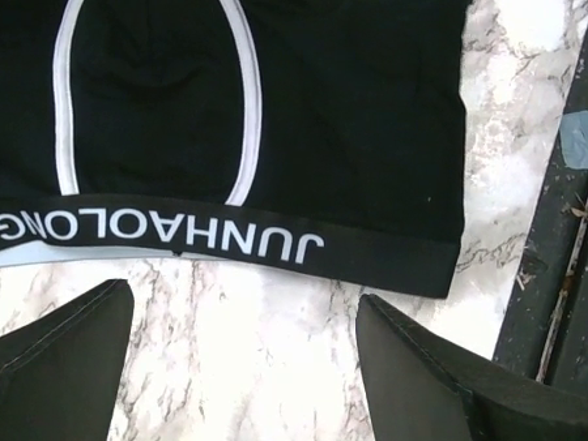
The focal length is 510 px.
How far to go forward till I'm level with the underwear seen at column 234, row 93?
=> The underwear seen at column 234, row 93 is 16.5 cm ahead.
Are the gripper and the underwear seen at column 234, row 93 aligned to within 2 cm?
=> no
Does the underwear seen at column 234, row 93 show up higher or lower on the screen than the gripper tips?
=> In the image, the underwear seen at column 234, row 93 appears higher than the gripper tips.
